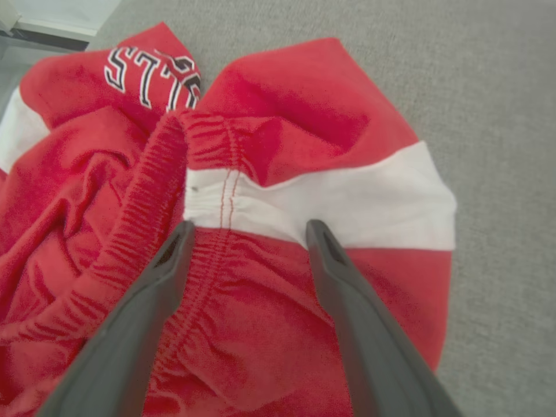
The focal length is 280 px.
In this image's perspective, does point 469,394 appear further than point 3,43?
No

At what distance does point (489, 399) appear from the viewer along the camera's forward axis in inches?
4.23

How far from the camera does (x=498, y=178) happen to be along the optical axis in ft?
0.45

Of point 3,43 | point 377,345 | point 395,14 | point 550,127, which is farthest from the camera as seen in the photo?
point 3,43

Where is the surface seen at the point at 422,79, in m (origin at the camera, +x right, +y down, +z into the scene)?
(0.075, -0.067, 0.155)

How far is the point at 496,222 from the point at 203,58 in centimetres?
17.0

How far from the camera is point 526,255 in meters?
0.12

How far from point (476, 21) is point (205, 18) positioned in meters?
0.16

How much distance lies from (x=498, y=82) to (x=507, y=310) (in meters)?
0.12

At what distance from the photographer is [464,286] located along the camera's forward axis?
0.12 m

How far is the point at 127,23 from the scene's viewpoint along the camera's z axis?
181mm

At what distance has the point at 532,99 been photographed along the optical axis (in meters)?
0.15

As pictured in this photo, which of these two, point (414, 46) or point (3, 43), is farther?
point (3, 43)

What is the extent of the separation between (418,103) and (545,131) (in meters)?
0.06

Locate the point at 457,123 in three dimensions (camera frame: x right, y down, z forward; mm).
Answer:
(87, -42, 146)

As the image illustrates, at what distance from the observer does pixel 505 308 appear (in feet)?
0.39

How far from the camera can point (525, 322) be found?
116 millimetres
